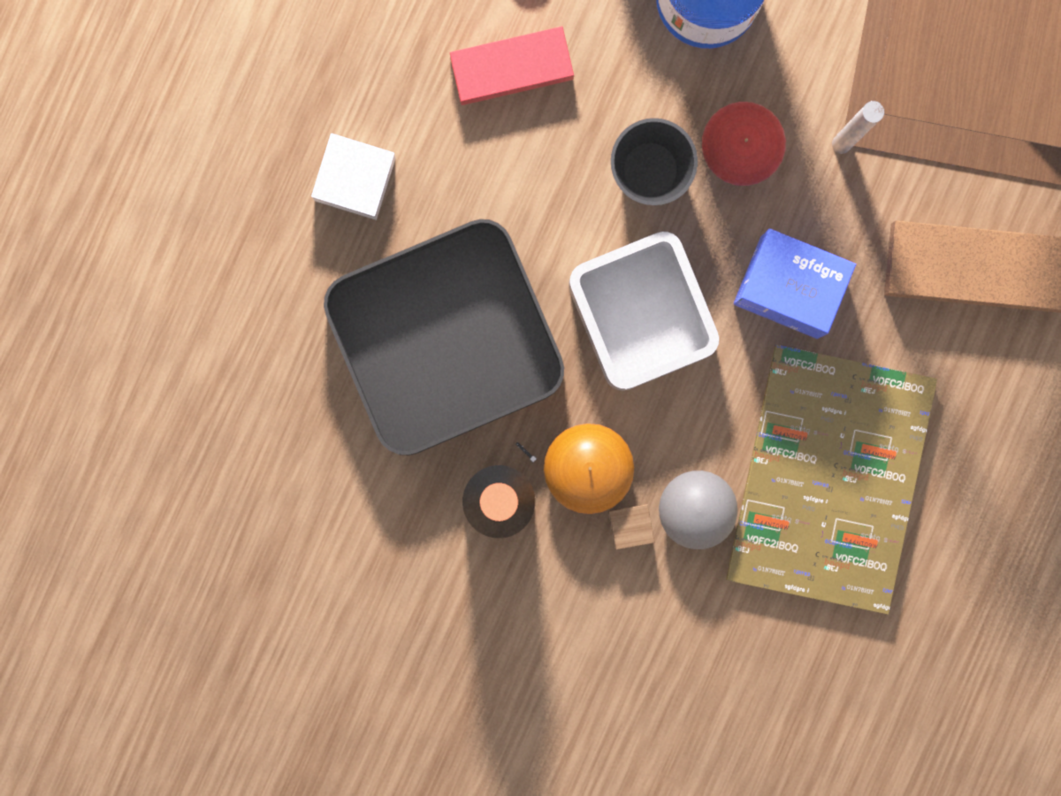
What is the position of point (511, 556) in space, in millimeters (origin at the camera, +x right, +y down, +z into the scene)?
(-16, 135, 3726)

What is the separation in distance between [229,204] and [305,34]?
15.9 cm

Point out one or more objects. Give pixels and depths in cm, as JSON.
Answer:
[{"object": "ball", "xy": [698, 509], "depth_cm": 366.1}, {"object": "cup", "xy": [653, 161], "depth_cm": 373.0}]

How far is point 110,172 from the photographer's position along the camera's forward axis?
3.73 metres

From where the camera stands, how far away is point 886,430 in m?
3.71

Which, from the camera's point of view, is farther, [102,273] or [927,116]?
[102,273]

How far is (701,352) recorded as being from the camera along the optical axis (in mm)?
3660

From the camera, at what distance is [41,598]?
3.72 meters

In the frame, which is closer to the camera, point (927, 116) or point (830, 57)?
point (927, 116)

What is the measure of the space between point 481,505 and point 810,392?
1.187ft

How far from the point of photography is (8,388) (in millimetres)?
3726

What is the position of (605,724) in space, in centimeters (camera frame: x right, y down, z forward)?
(6.4, 27.8, 372.3)

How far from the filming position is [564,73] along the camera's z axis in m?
3.70

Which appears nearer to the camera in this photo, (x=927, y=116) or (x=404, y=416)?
(x=927, y=116)

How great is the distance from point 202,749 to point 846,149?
746mm

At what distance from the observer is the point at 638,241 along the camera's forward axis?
3.66 m

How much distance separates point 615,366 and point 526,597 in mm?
211

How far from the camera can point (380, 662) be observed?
3723 mm
